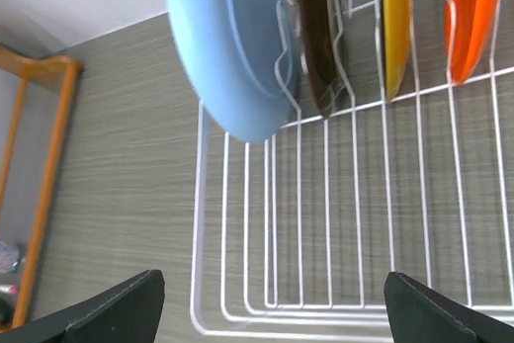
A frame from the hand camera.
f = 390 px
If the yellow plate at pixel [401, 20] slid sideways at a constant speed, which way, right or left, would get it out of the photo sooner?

right

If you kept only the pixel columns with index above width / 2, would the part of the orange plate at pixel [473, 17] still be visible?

yes

